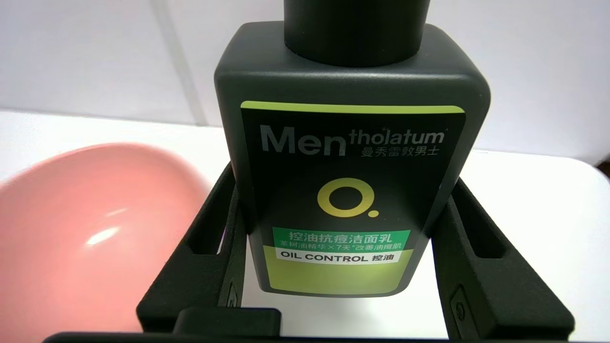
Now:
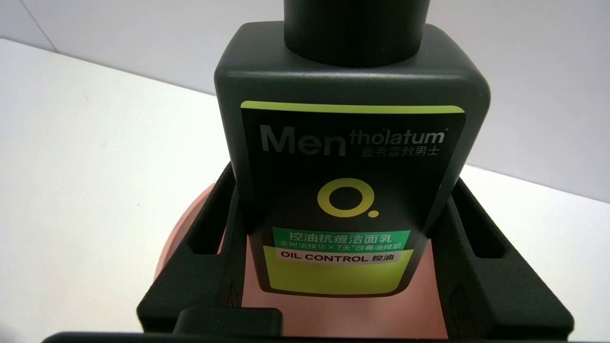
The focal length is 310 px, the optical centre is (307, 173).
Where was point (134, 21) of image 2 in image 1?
out of view
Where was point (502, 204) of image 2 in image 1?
hidden
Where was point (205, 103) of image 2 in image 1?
[47, 122]
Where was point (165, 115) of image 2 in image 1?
[1, 140]
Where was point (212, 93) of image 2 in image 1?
[54, 111]
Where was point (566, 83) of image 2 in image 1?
hidden
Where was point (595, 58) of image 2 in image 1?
hidden
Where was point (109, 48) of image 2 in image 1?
out of view
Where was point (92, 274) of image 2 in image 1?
out of view
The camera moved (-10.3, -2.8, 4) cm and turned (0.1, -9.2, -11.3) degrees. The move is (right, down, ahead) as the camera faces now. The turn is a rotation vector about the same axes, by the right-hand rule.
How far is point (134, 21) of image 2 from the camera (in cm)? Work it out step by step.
In image 1: out of view, so can't triangulate
Depth by eye ≈ 30.6 cm
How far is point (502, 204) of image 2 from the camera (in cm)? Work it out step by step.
In image 1: hidden, so can't triangulate
Depth by eye ≈ 26.2 cm
